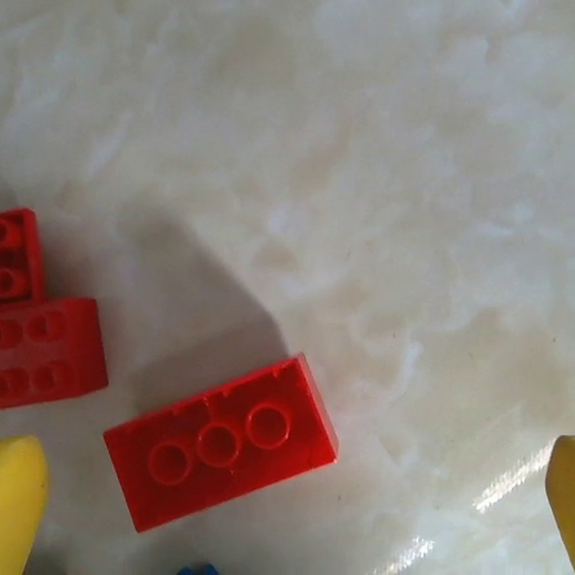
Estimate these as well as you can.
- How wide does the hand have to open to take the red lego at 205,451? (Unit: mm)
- 31 millimeters.
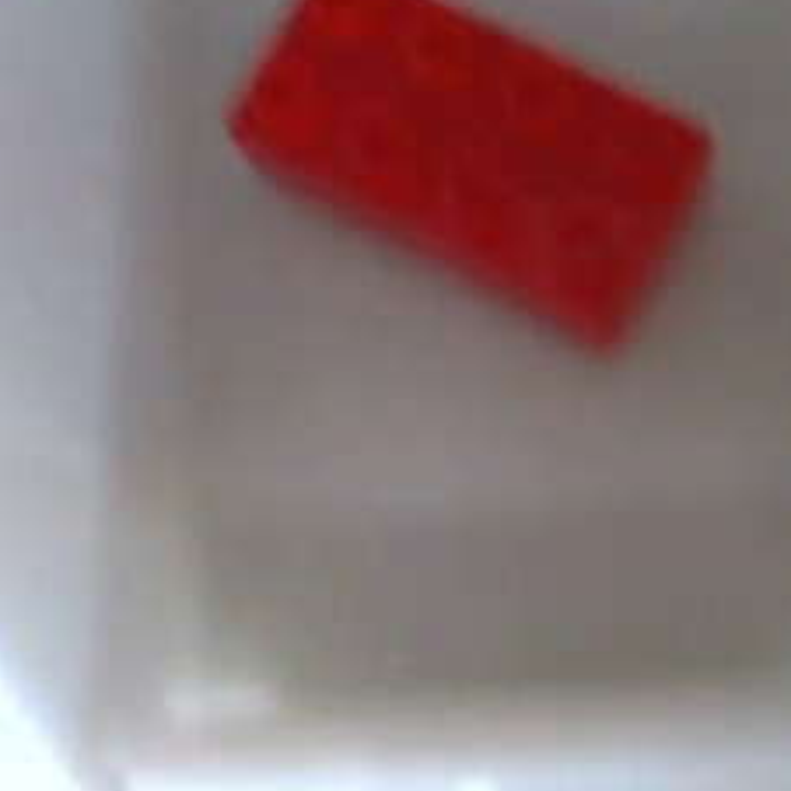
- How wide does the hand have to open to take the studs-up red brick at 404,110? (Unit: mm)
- 32 millimeters.
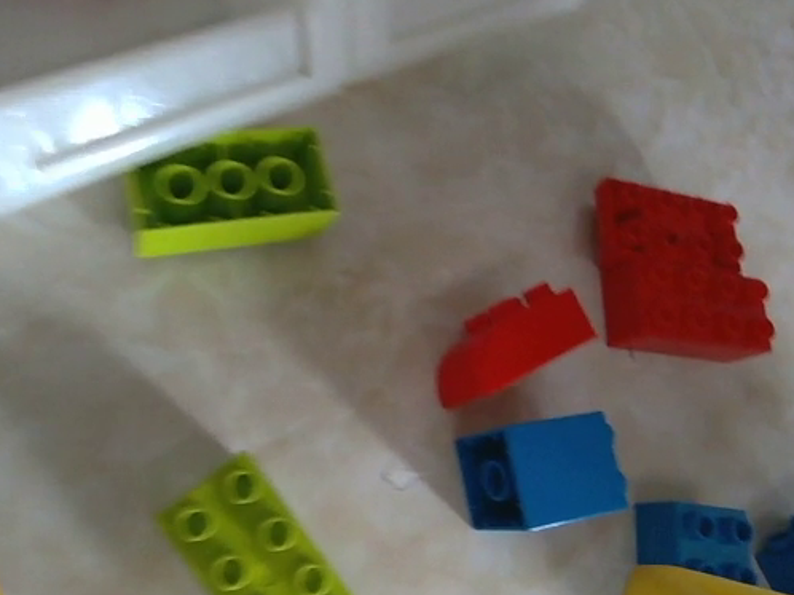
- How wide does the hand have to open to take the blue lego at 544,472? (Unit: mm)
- 32 millimeters.
